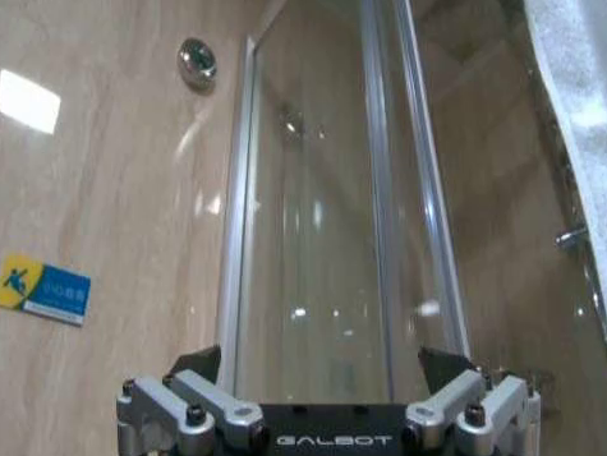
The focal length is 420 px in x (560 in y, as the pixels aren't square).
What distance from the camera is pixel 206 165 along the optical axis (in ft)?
2.858

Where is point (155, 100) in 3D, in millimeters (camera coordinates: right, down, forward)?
(-304, -196, 845)

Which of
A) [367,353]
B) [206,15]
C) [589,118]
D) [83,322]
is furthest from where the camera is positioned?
[206,15]

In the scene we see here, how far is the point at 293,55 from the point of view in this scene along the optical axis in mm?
920

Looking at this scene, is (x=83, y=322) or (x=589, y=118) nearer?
(x=589, y=118)

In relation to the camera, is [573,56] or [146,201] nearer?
[573,56]

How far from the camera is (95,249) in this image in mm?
677

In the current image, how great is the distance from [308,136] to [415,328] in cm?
42.1

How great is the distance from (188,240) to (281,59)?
396mm

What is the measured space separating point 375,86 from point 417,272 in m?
0.231

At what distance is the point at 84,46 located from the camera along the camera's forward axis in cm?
78.6

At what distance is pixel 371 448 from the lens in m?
0.116

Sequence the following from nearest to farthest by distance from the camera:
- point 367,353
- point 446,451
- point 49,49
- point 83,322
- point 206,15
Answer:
point 446,451 → point 367,353 → point 83,322 → point 49,49 → point 206,15

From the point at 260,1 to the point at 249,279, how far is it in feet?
2.187

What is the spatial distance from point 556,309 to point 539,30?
2.563 ft

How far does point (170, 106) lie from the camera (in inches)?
33.96

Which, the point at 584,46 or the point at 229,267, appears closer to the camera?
the point at 584,46

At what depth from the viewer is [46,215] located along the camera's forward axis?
0.650 m

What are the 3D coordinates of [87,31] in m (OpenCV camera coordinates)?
(-0.422, -0.288, 0.800)

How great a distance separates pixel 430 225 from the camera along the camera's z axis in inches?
19.36

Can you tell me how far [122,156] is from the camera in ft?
2.493

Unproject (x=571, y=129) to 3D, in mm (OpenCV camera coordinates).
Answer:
(253, -70, 393)

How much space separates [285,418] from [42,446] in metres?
0.579
